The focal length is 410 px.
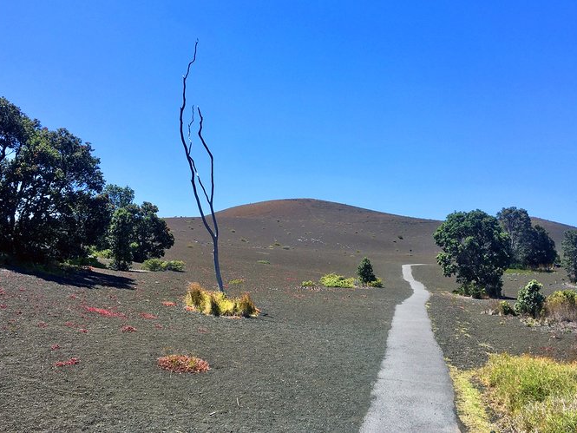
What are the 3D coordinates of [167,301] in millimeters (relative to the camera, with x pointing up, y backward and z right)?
(-3509, -16770, -5002)

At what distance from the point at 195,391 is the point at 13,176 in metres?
16.3

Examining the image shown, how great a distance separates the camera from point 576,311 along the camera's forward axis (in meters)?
17.4

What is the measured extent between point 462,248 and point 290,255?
34416 mm

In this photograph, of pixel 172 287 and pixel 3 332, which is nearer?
pixel 3 332

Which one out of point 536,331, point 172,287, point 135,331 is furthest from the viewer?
point 172,287

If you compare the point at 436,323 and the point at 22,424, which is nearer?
the point at 22,424

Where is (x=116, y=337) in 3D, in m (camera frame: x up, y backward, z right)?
(-2.93, -9.91, -4.17)

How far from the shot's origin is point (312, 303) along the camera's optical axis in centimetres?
2062

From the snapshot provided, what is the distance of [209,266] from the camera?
38.6 metres

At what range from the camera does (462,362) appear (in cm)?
1019

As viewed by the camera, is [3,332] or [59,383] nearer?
[59,383]

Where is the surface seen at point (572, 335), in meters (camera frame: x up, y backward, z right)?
(-4.26, -14.34, 10.16)

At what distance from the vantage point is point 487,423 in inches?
255

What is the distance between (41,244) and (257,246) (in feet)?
184

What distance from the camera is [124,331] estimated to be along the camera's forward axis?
34.6 ft

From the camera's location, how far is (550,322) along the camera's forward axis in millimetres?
16714

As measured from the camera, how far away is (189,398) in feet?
22.2

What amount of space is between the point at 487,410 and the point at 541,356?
5.19 meters

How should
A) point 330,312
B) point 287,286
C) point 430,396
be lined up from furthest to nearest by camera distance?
point 287,286 > point 330,312 > point 430,396

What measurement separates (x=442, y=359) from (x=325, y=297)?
1364 cm

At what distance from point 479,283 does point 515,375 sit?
79.0 ft

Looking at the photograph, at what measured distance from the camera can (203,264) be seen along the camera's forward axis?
132 ft
